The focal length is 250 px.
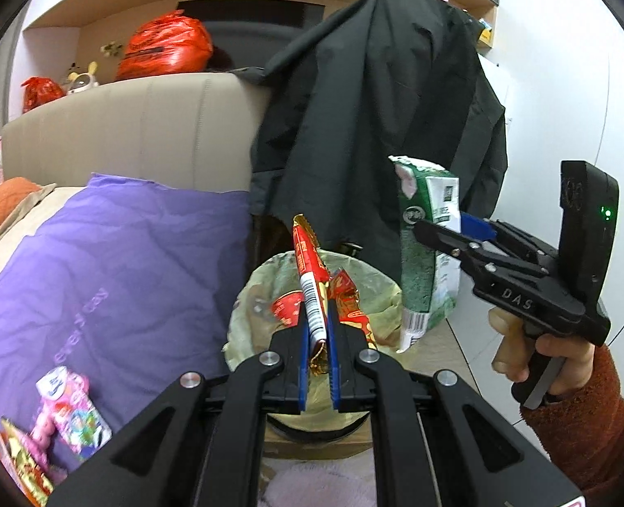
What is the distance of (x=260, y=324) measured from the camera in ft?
0.852

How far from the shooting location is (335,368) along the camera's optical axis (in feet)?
0.247

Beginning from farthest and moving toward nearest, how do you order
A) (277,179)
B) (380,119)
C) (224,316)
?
(277,179) → (380,119) → (224,316)

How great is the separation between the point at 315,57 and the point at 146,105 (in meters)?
0.490

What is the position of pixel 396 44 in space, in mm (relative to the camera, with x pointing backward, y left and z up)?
(-347, -166, 411)

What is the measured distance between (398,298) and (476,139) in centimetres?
36.3

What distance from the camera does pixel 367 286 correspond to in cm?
39.9

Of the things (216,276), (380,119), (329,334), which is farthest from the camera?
(380,119)

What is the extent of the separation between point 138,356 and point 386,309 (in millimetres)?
352

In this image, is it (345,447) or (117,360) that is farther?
(345,447)

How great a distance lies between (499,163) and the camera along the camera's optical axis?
44.2 centimetres

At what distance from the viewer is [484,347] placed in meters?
0.846

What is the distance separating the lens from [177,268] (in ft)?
1.239

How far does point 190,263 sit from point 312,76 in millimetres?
461

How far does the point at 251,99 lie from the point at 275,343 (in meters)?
0.647

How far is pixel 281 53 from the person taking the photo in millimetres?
438

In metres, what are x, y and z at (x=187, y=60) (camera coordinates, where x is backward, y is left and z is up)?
(-0.543, 0.393, 0.601)

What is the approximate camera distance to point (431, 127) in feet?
1.309

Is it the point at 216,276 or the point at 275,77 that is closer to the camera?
the point at 216,276

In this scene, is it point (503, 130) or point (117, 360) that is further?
point (503, 130)

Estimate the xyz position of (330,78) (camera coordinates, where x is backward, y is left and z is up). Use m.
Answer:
(-0.421, -0.037, 0.355)

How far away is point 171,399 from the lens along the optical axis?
5.5 cm

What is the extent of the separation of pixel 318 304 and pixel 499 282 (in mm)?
104
